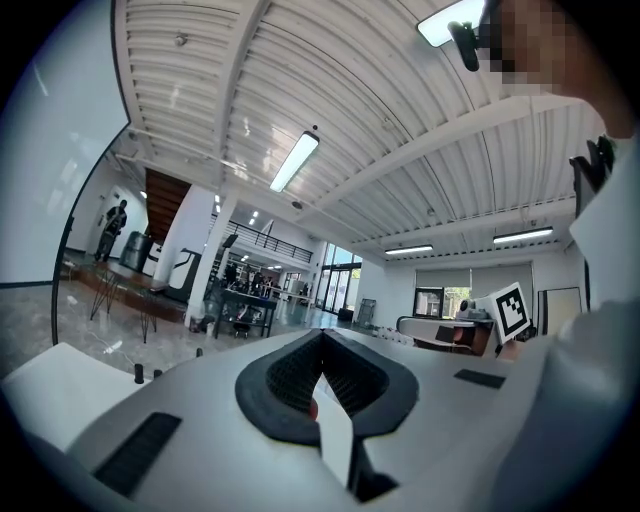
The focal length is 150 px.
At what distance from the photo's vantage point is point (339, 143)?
158.2cm

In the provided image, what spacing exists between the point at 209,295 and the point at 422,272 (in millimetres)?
6216

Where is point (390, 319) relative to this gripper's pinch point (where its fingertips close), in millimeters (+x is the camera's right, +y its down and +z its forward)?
(2332, 2126, 4450)

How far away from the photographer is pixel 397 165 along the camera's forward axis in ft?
4.825

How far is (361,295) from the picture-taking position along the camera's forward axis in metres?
5.438

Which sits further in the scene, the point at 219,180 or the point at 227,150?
the point at 219,180

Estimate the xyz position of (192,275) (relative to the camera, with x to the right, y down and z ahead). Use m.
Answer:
(-2.581, 0.423, 2.493)

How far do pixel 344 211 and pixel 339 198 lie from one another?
28.20 inches

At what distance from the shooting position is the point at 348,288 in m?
5.230

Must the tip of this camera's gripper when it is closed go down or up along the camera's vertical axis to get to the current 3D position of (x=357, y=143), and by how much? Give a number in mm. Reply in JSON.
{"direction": "up", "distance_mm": 1368}

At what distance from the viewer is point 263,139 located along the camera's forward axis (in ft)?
5.529

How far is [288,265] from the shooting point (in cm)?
530.3

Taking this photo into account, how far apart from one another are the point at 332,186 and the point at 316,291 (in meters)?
3.850

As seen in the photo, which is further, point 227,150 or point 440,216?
point 440,216

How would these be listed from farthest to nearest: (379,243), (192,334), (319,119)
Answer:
(379,243), (192,334), (319,119)

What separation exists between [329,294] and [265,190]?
4071 millimetres

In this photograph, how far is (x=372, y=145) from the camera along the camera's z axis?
149.5 cm

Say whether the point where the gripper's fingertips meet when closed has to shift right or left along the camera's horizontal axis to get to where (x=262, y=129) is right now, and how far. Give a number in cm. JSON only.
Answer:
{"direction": "left", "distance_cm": 75.1}

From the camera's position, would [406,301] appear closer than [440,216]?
No

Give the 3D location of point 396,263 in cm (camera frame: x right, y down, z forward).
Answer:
(264.5, 31.2, 492.5)

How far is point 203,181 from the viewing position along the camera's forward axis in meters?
2.409

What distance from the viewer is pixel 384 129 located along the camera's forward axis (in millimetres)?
1257

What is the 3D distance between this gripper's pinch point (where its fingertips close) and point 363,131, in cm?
193.2

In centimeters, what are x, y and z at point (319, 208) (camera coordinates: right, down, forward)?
(-2.0, -87.2, 277.4)

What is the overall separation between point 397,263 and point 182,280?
599.7 centimetres

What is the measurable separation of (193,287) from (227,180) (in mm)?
2218

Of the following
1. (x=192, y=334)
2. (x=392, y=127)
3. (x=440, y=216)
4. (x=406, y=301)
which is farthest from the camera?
(x=406, y=301)
